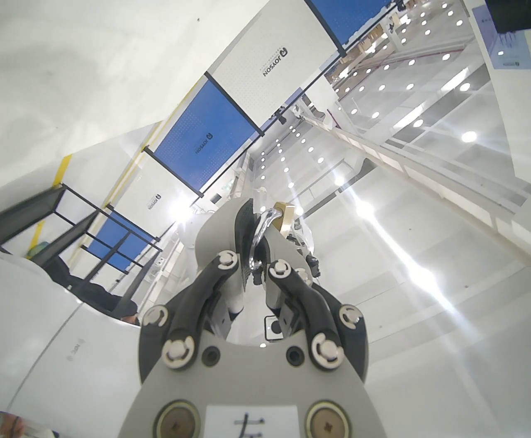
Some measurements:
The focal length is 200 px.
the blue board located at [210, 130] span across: 1.0m
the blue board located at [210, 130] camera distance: 3.2m
